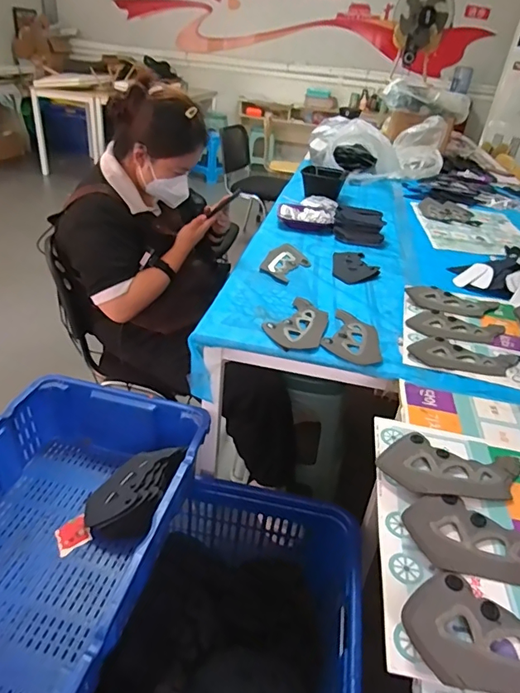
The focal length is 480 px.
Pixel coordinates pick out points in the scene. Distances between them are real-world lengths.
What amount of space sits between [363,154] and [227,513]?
2.063 meters

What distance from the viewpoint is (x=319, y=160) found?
236.5 cm

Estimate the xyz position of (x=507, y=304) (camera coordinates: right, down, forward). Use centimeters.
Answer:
(62.6, -10.6, 120.4)

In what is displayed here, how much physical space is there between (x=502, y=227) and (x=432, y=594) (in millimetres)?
1800

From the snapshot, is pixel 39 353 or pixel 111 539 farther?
pixel 39 353

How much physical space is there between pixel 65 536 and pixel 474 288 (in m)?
1.183

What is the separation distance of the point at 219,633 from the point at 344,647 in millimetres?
290

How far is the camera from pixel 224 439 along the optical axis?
1808 mm

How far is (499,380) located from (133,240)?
92.3cm

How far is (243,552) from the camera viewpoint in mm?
1233

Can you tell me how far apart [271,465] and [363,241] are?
0.787 meters

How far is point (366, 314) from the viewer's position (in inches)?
44.64

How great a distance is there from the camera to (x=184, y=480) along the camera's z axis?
92.3 cm

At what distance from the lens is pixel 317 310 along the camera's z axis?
1095 millimetres

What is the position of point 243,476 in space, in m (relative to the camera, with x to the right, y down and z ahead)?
(-0.060, 0.463, 1.686)

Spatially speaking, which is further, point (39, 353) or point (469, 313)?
point (39, 353)

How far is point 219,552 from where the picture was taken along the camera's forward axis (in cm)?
125.6

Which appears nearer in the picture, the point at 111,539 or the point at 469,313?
the point at 111,539

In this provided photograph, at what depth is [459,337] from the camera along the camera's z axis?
107.9cm

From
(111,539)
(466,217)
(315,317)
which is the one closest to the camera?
(111,539)

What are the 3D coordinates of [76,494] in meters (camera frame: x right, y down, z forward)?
(-0.407, 0.330, 1.056)

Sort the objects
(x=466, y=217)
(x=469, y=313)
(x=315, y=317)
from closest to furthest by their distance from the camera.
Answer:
1. (x=315, y=317)
2. (x=469, y=313)
3. (x=466, y=217)

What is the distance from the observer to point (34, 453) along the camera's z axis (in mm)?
1132
